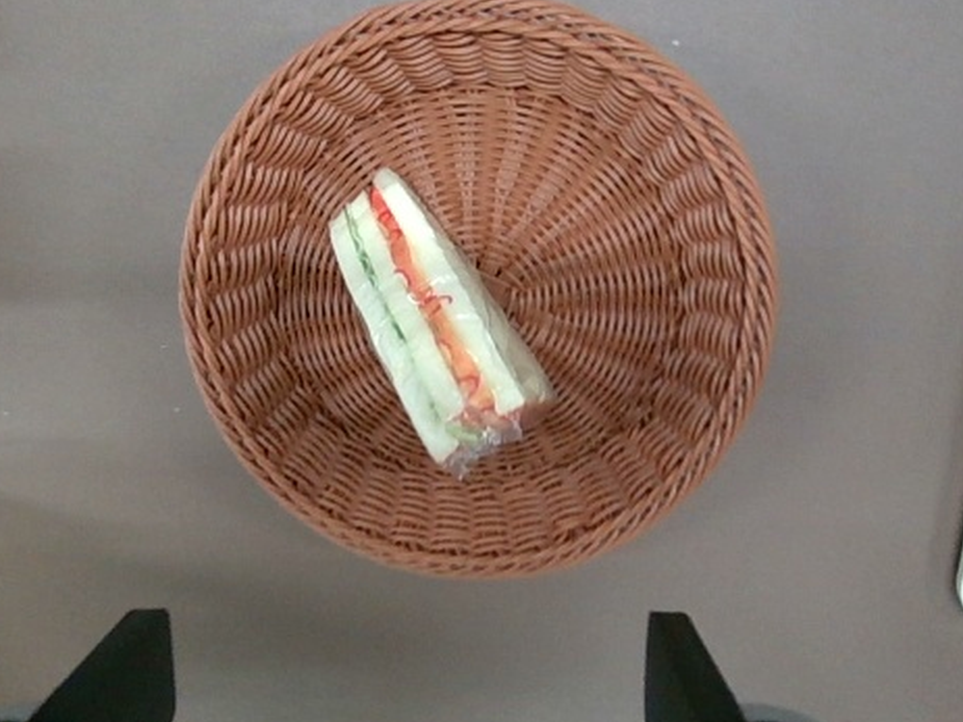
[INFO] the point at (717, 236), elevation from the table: 1.6 in.
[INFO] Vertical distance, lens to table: 17.4 in.
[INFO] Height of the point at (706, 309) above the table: 1.1 in.
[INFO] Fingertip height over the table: 11.9 in.
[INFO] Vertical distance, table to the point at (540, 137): 0.6 in.
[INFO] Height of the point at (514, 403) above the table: 5.0 in.
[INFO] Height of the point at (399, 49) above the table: 1.9 in.
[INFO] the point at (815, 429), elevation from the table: 0.0 in.
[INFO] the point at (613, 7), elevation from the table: 0.0 in.
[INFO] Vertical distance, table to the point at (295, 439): 1.3 in.
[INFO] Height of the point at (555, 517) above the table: 1.6 in.
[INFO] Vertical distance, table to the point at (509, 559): 2.2 in.
